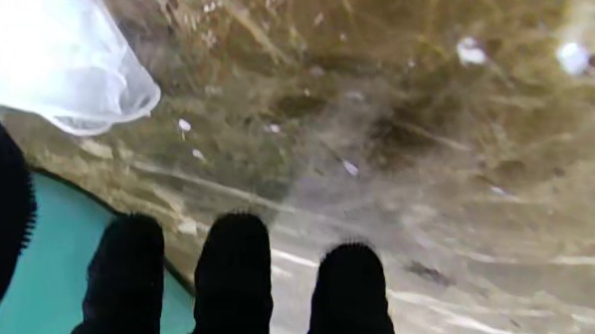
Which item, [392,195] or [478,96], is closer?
[478,96]

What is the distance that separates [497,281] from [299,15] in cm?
11.4

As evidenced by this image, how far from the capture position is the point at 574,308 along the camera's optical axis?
18.3 centimetres

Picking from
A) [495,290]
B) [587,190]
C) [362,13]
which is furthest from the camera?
[495,290]

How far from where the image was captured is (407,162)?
0.144 metres

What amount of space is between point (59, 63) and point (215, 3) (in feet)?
0.171

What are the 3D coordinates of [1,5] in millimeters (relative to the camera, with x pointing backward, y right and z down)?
(-134, -75, -42)

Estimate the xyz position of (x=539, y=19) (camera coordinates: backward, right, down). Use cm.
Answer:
(-10.0, 3.7, -2.2)

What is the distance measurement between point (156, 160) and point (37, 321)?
0.086m

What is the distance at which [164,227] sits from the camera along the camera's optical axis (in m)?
0.241

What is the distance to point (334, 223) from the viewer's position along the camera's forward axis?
0.184 metres

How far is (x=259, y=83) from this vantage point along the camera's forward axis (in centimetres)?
13.3

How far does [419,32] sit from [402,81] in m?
0.013

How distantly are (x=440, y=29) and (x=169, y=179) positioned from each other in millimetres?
115

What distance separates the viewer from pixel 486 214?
6.03 inches

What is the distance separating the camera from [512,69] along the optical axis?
11.0cm

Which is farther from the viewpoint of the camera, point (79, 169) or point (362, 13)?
point (79, 169)

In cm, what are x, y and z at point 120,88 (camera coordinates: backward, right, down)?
(-14.9, -4.9, -2.2)

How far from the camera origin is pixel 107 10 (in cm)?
12.6

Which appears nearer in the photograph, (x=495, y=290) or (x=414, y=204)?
(x=414, y=204)

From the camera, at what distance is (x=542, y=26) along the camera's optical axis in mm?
101

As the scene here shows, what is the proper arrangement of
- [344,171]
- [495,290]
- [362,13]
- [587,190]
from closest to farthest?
[362,13] → [587,190] → [344,171] → [495,290]

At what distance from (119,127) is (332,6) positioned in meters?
0.090
